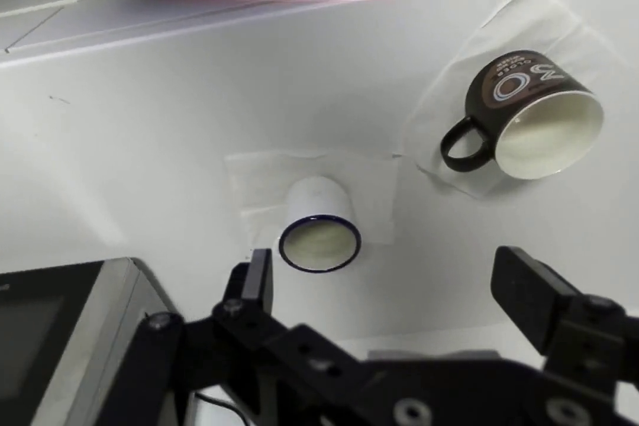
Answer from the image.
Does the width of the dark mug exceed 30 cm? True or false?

False.

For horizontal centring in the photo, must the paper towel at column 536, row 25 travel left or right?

Left.

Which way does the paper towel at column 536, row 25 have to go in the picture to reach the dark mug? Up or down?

Down.

